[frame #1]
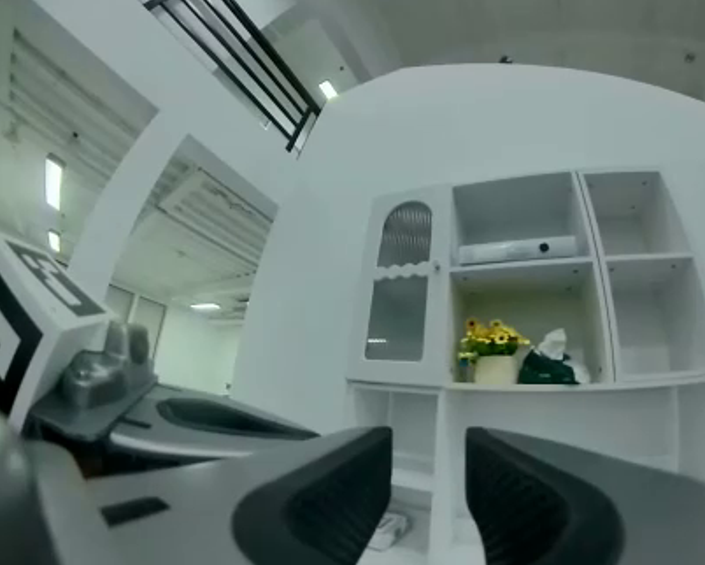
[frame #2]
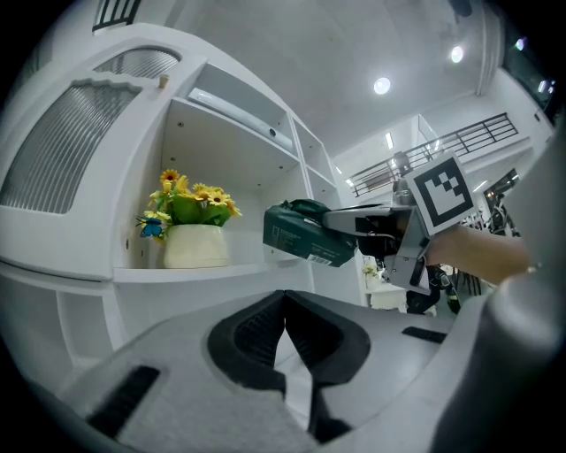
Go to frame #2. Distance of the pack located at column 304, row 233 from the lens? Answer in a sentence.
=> The picture puts the pack located at column 304, row 233 at a depth of 0.200 meters.
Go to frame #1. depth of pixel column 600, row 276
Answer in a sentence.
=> The picture puts pixel column 600, row 276 at a depth of 0.456 meters.
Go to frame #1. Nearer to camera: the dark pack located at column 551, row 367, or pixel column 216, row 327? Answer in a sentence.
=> Looking at the dark pack located at column 551, row 367 and pixel column 216, row 327, the camera sits closer to the dark pack located at column 551, row 367.
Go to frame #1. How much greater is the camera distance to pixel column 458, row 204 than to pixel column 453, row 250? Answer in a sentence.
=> Relative to the camera, pixel column 458, row 204 is deeper than pixel column 453, row 250 by 0.133 meters.
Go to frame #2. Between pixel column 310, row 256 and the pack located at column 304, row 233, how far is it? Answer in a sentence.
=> The pack located at column 304, row 233 and pixel column 310, row 256 are 0.046 meters apart.
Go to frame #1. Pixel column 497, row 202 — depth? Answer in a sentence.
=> Relative to the camera, pixel column 497, row 202 sits at a depth of 0.803 meters.
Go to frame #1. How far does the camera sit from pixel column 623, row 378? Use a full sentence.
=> The distance between the camera and pixel column 623, row 378 comes out to 0.355 meters.
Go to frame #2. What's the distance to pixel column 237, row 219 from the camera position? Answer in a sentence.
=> Measured from the camera, pixel column 237, row 219 is 0.476 meters away.
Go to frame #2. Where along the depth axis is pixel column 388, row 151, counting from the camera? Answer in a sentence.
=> The z-distance from the camera to pixel column 388, row 151 is 3.431 meters.
